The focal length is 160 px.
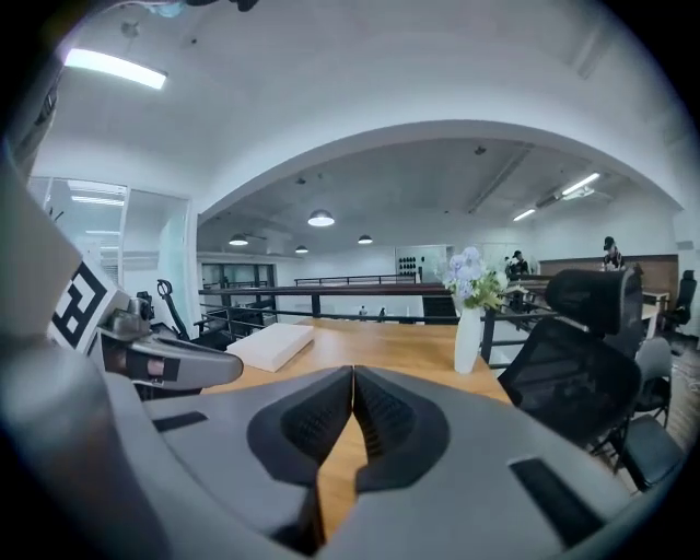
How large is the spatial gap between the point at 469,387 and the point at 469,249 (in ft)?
1.28

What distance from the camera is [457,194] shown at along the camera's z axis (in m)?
4.04

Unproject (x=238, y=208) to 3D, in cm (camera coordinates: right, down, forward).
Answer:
(-332.9, -227.9, 403.3)

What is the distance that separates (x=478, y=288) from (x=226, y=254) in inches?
242.56

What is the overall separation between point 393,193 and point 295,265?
216.96 inches

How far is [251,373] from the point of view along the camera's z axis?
485 millimetres

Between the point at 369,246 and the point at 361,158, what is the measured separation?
13.638ft

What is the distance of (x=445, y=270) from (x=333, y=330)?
67.6cm

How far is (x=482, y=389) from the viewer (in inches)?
13.72

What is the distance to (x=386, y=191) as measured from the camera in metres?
4.13

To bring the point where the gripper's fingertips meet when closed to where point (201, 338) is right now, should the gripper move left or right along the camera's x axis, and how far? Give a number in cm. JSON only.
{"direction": "left", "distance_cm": 147.0}

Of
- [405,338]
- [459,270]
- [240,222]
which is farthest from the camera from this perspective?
[240,222]

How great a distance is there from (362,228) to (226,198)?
5.12 m

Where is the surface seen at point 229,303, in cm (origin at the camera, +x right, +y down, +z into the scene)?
(-157.1, 22.1, 181.7)

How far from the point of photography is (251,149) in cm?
148.2

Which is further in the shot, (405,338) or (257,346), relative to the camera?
(405,338)

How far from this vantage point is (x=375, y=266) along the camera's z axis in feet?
22.46

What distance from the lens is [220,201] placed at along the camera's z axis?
5.702 feet

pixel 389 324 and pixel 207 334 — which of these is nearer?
pixel 389 324

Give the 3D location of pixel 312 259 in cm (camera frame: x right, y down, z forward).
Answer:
(-189.8, -123.4, 758.1)

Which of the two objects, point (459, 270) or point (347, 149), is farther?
point (347, 149)

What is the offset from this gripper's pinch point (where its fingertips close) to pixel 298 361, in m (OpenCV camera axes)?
(-0.202, 0.235, 0.478)

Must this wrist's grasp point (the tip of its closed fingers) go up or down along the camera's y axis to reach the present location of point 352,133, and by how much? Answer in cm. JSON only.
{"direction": "up", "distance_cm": 126.2}

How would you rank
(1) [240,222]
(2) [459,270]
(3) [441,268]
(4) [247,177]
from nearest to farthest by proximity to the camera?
(2) [459,270] → (3) [441,268] → (4) [247,177] → (1) [240,222]

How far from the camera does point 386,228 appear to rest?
602.6cm

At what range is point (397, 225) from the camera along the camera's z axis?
5.90 meters

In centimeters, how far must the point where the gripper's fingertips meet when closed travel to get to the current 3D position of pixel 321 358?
56.7
